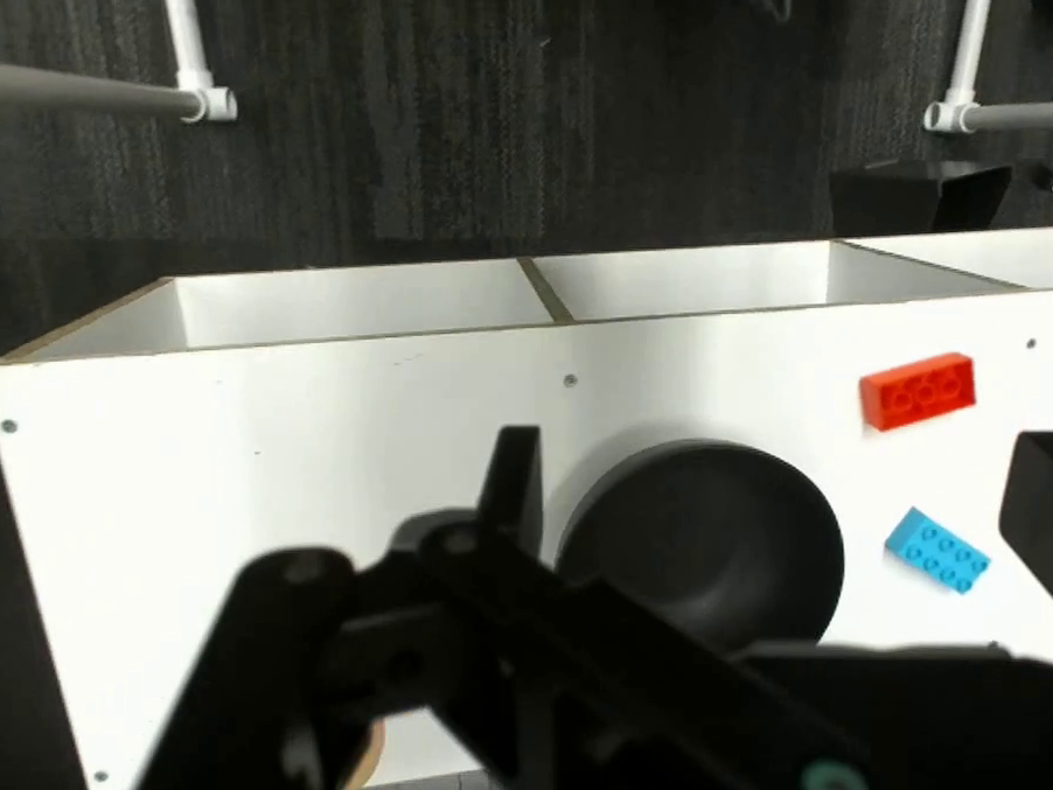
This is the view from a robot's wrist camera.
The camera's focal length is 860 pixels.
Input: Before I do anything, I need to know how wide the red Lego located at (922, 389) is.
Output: 3.7 centimeters
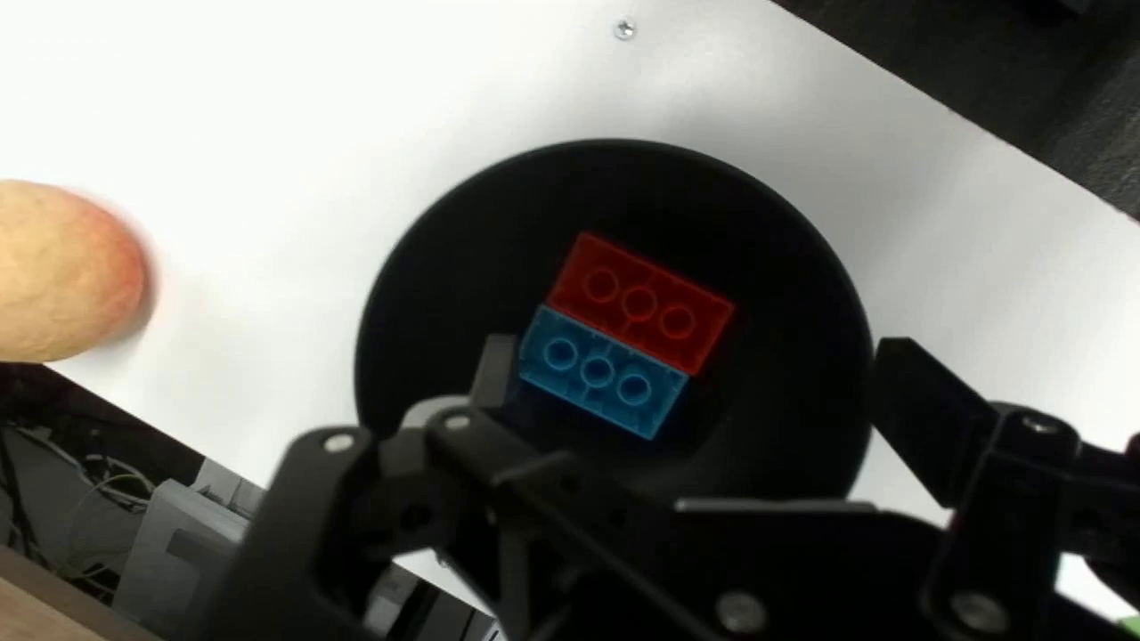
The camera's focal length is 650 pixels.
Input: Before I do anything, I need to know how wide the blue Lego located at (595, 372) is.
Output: 3.0 centimeters
